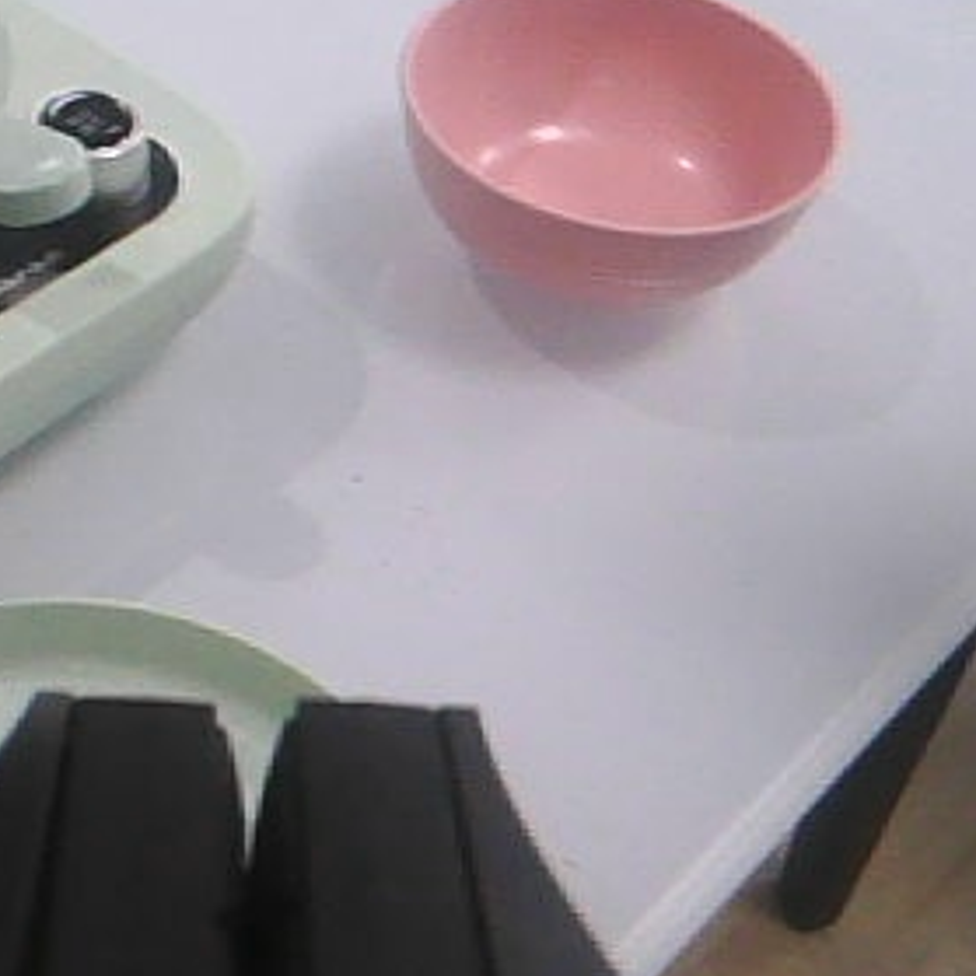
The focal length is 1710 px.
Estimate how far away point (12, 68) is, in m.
0.512
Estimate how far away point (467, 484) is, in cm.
49.3
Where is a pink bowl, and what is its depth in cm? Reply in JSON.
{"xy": [624, 141], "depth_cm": 57.6}
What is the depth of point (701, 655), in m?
0.456
